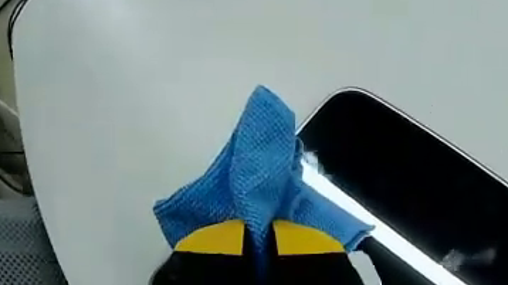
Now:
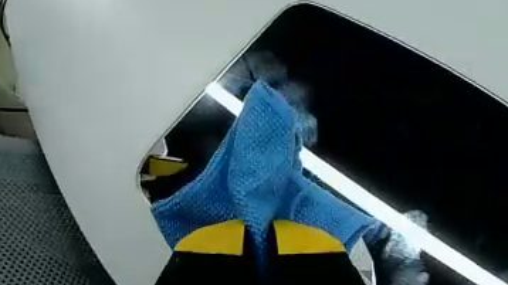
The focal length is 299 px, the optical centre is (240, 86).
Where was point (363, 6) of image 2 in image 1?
[413, 94]
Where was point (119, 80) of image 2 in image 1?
[124, 157]
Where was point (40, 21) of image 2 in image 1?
[44, 57]
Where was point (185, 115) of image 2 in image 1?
hidden
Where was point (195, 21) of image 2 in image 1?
[213, 95]
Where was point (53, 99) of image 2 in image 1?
[52, 161]
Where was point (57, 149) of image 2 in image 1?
[57, 222]
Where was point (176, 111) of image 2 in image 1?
hidden
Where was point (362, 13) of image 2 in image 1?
[412, 104]
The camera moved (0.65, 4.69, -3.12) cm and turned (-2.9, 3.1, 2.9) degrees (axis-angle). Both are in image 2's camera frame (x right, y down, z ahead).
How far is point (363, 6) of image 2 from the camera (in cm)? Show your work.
Match in image 1: (413, 94)
Lens distortion: too large to triangulate
Depth ≈ 18.8 cm
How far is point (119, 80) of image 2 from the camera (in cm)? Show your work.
Match in image 1: (124, 157)
Lens distortion: too large to triangulate
Depth ≈ 21.2 cm
